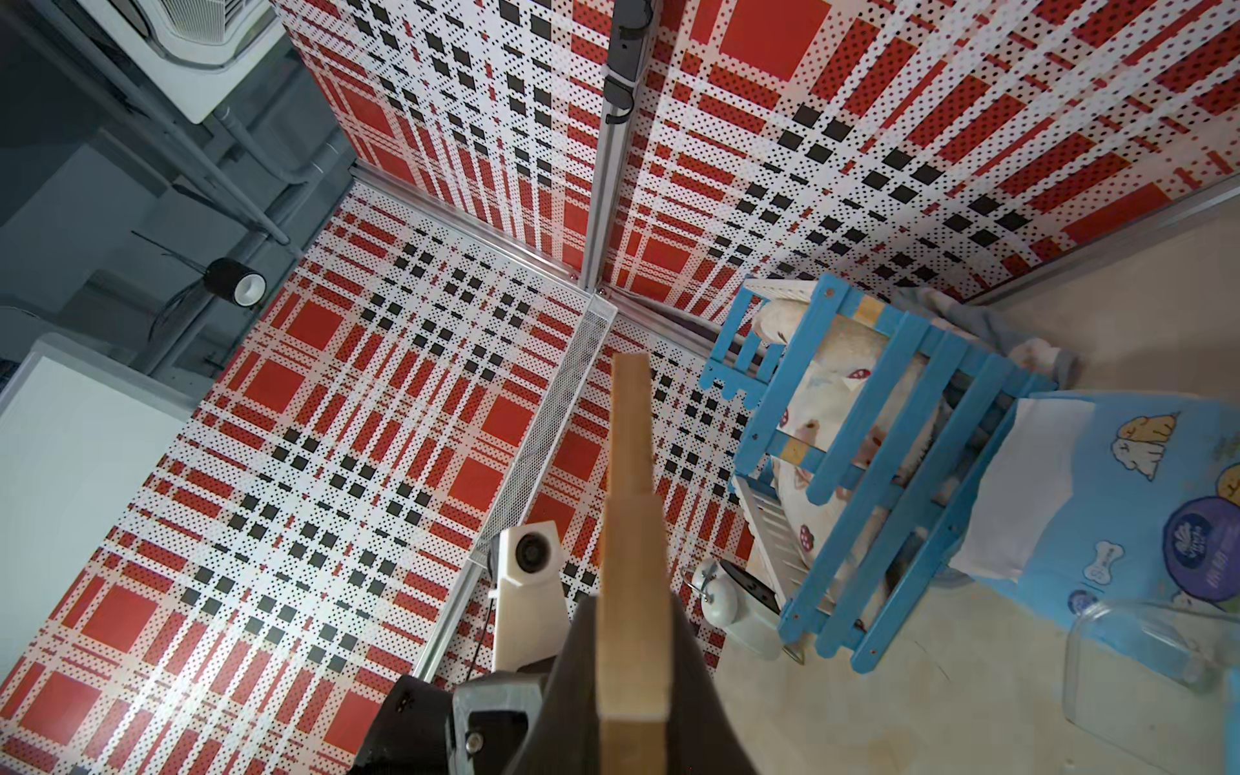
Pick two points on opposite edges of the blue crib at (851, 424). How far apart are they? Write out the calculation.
Actual size ≈ 28.1 cm
Opposite edges: (772, 578), (910, 313)
Size in the image = √((910 − 772)² + (578 − 313)²) = 299 px
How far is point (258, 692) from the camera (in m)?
0.625
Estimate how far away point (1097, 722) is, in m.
0.257
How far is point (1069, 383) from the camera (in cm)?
35.3
